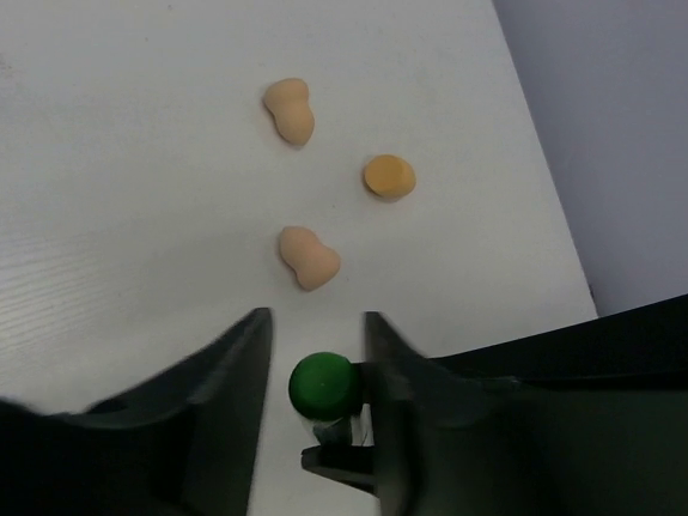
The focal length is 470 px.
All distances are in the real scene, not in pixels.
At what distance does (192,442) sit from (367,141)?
432mm

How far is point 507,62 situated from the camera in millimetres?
658

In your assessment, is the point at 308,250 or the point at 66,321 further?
the point at 308,250

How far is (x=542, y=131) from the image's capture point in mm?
717

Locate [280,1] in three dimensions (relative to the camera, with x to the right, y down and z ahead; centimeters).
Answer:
(-6.0, -24.2, 44.1)

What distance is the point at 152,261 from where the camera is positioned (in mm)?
330

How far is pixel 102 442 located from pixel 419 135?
511 mm

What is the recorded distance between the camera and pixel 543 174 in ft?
2.156

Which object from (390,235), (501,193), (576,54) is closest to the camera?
(390,235)

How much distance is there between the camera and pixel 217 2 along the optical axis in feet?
1.313

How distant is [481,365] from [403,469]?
80 mm

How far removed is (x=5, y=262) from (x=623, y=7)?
727mm

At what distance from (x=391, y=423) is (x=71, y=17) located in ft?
1.235

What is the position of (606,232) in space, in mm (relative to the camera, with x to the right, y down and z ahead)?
(385, -37, 689)

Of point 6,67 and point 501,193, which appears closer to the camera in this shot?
point 6,67

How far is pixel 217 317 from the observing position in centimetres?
34.9

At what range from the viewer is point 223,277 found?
358 mm

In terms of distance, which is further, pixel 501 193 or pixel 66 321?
pixel 501 193

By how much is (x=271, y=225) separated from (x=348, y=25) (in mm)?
244

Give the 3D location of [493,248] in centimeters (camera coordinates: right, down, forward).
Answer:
(17.8, -1.1, 56.0)

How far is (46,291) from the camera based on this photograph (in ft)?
0.945

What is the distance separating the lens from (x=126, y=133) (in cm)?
33.5

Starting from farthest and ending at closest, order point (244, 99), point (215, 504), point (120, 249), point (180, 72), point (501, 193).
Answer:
point (501, 193) > point (244, 99) > point (180, 72) > point (120, 249) > point (215, 504)
